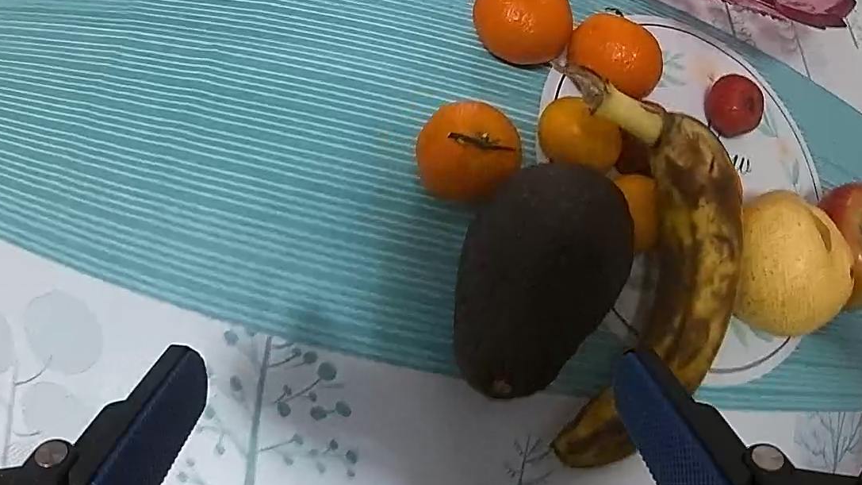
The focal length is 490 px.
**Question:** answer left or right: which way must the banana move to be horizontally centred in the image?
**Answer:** Left.

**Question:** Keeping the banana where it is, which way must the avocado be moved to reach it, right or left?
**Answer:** Right.

